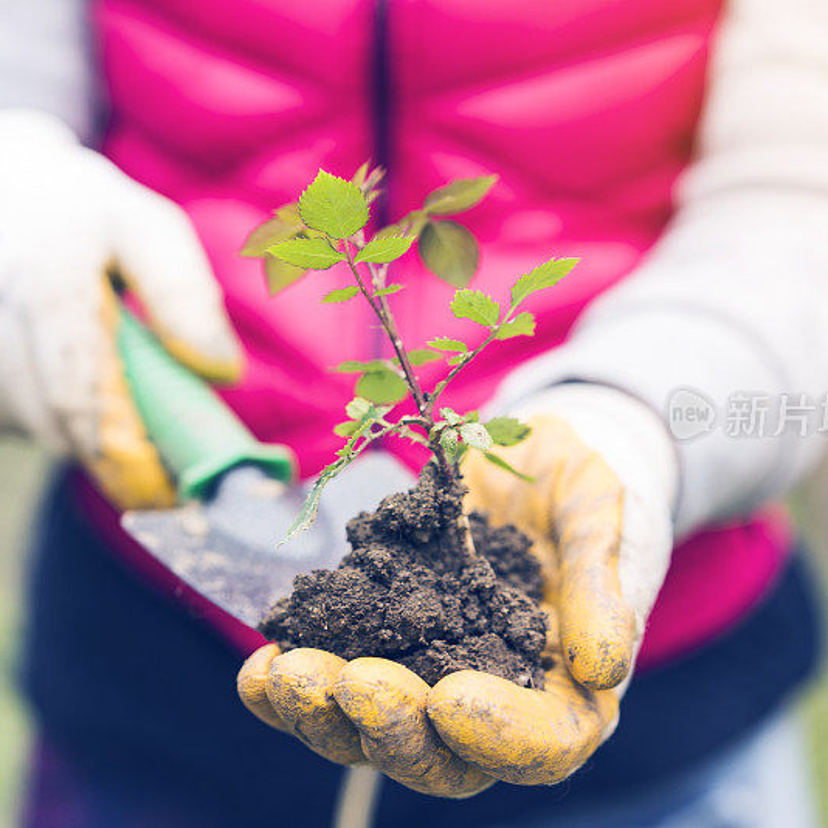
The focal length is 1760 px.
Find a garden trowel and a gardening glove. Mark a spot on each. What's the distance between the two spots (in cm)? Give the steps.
Garden trowel: pixel (234, 489), depth ≈ 58.0 cm
Gardening glove: pixel (579, 607), depth ≈ 49.7 cm
Difference across the image ≈ 10.9 cm
Depth difference = 58.0 - 49.7 = 8.3 cm
Total distance = √(difference across the image² + depth difference²) = √(10.9² + 8.3²) = 13.7 cm
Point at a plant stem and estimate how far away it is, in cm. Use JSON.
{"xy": [416, 388], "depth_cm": 48.1}
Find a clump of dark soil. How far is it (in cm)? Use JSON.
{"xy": [424, 593], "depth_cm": 49.1}
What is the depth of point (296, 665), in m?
0.469
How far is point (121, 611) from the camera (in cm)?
66.6
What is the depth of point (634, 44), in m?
0.613
